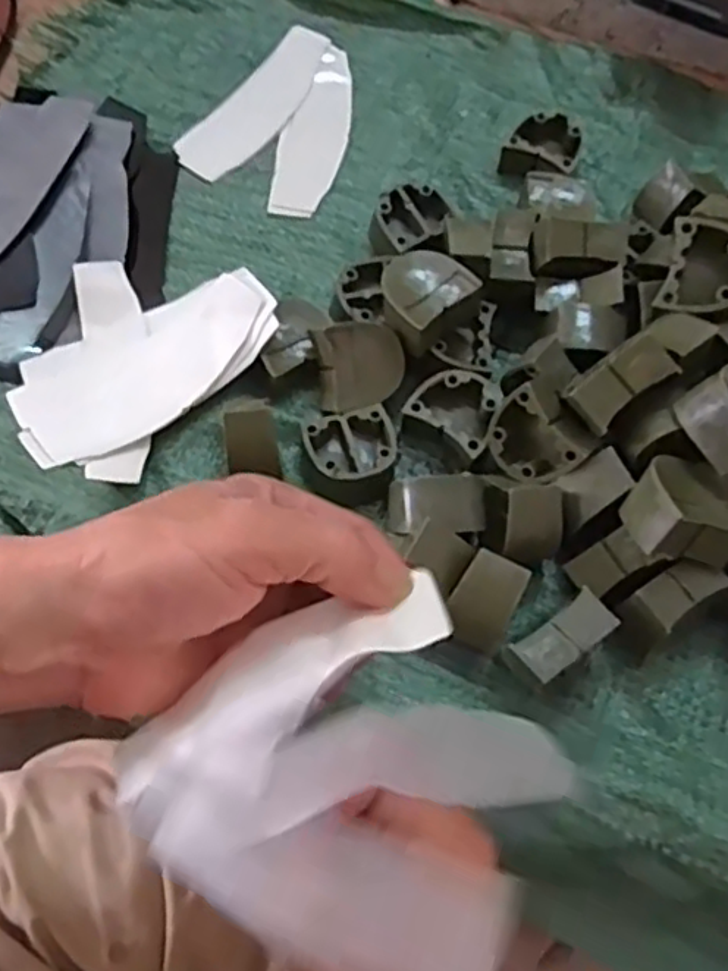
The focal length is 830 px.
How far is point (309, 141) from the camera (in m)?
0.516
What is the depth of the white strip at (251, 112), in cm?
53.0
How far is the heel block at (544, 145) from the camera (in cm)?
49.6
